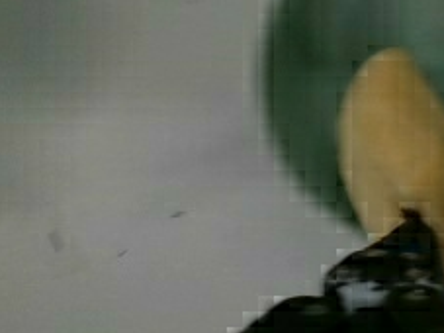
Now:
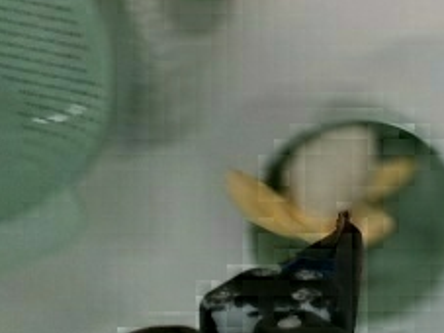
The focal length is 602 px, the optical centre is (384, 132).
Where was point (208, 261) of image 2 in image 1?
out of view
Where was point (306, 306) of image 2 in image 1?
on the gripper
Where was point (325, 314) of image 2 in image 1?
on the gripper
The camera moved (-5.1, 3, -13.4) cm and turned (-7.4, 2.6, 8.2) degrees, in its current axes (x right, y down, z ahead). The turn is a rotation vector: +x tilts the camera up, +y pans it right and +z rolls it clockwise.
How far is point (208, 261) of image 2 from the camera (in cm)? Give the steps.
Match in image 1: out of view, so can't triangulate
Estimated depth ≈ 38.5 cm
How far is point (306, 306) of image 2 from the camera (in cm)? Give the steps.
Match in image 1: it moves with the camera, so can't triangulate
Estimated depth ≈ 10.9 cm
